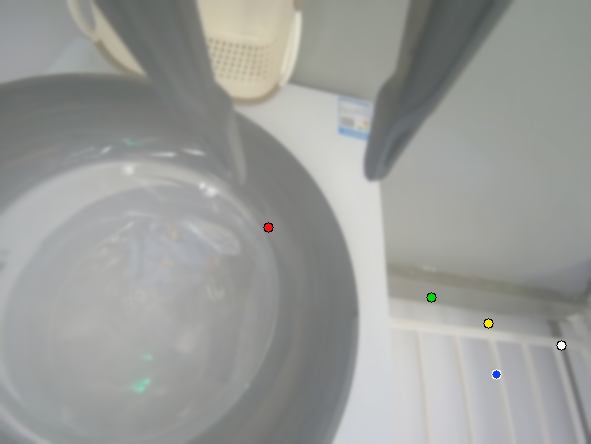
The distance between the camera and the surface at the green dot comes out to 135.9 centimetres.
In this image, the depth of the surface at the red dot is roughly 42.1 centimetres.
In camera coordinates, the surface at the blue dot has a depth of 121.0 centimetres.
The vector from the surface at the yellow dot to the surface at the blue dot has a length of 24.1 centimetres.
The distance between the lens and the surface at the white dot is 132.8 centimetres.
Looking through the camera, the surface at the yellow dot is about 138.2 centimetres away.
